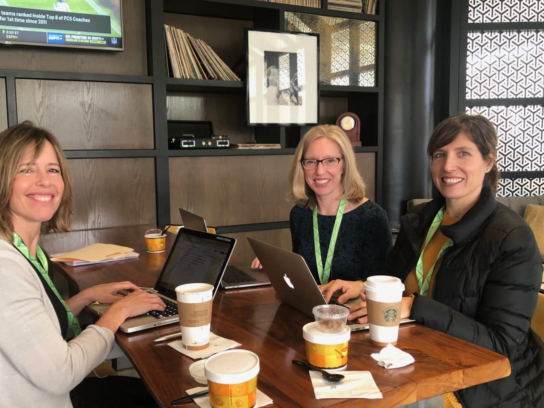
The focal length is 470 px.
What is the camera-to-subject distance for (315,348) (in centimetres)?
97

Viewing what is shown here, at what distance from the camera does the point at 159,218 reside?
3.21 meters

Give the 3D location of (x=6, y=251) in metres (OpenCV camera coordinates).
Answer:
(-0.59, 0.11, 1.07)

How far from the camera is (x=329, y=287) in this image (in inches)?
57.4

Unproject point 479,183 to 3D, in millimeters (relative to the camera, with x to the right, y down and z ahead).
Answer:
(679, -66, 1545)

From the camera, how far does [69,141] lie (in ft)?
9.71

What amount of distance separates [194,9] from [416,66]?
1.82 m

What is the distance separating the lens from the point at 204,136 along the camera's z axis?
3.51 metres

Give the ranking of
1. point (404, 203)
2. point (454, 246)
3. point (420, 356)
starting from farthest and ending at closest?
point (404, 203) → point (454, 246) → point (420, 356)

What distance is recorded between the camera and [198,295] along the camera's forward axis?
42.6 inches

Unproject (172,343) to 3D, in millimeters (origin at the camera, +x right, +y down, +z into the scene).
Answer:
(-241, 338, 1153)

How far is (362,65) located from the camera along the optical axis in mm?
3693

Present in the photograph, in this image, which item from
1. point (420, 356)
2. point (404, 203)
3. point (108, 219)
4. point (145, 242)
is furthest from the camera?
point (404, 203)

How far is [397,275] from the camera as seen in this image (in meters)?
1.67

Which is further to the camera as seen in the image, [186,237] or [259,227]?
[259,227]

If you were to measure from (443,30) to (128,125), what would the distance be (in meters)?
2.80

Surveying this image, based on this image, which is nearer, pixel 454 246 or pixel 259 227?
pixel 454 246

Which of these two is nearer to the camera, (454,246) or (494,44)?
(454,246)

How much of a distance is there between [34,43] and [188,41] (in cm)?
93

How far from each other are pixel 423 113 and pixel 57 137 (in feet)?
9.14

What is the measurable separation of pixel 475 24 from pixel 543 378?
3495mm

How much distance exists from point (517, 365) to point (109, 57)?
111 inches

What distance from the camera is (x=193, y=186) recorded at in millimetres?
3274
